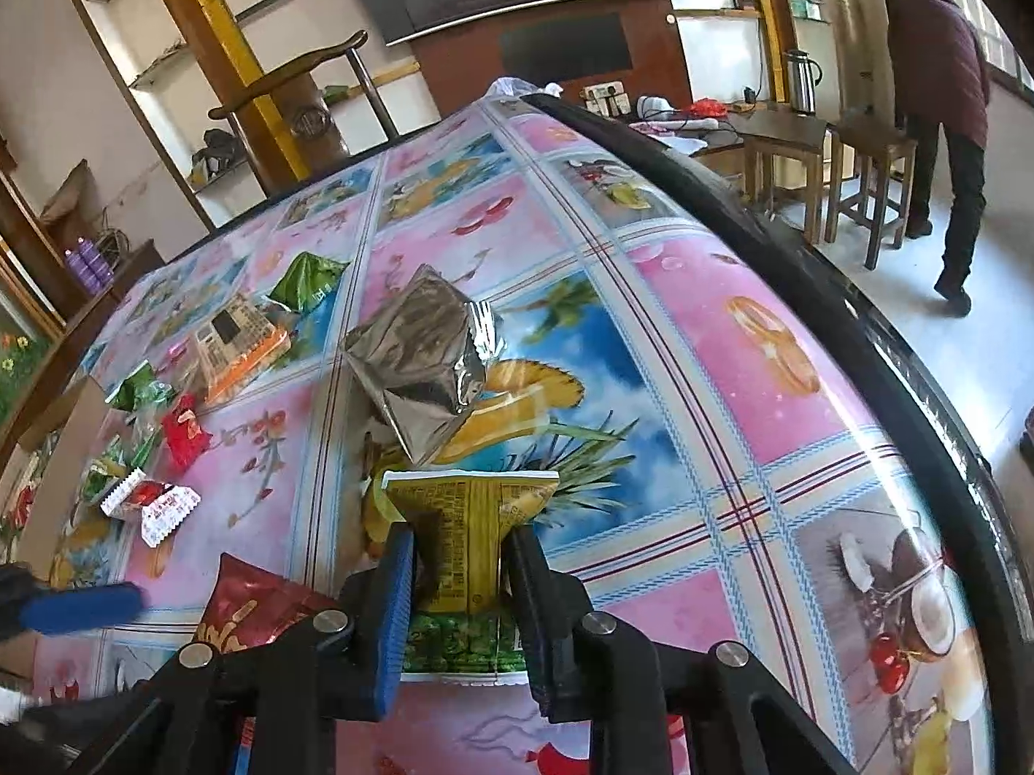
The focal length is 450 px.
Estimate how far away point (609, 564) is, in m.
0.122
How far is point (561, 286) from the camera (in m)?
0.202
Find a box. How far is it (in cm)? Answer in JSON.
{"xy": [81, 411], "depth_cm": 31.3}
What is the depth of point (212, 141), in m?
1.197
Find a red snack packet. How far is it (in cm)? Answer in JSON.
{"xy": [186, 440], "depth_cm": 22.8}
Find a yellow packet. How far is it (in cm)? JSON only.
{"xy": [478, 506], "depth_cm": 12.0}
